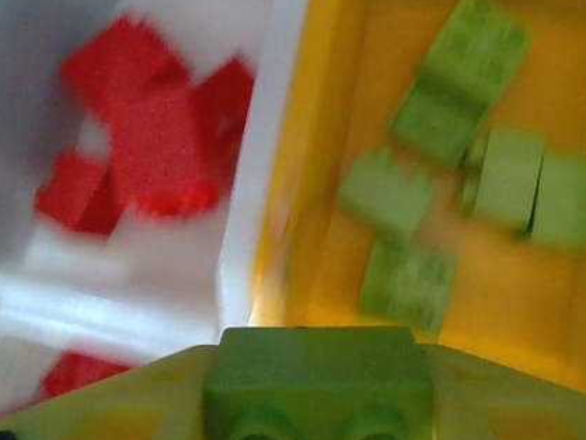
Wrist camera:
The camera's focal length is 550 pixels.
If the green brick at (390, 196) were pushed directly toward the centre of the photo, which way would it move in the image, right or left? Left.
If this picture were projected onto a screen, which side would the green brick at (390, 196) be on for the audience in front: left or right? Right.
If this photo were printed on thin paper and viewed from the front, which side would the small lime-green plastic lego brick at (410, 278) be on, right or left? Right.
